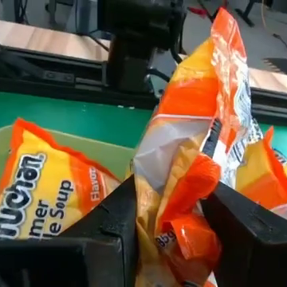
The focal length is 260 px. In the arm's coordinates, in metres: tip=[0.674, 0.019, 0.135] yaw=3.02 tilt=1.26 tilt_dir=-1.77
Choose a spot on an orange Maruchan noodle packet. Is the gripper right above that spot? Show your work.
Orange Maruchan noodle packet: at (216, 104)
Spot straight below the gripper: (175, 185)
Offset right in the image ≈ 0.004 m
Offset up in the image ≈ 0.007 m
Image right, in the arm's axes = (cos(yaw), sin(yaw)) = (cos(3.02), sin(3.02)) = (-0.993, 0.121)
Image up, in the arm's axes = (-sin(yaw), cos(yaw)) = (-0.121, -0.993)
Move = offset right × image right + offset up × image up = 0.004 × (-0.993, 0.121) + 0.007 × (-0.121, -0.993) = (-0.005, -0.006) m
Target = tip + move = (0.674, 0.019) + (-0.005, -0.006) = (0.669, 0.013) m
Distance to move = √((-0.005)² + (-0.006)²) = 0.008 m
Lined up (within 0.02 m)? 0.008 < 0.02, so yes
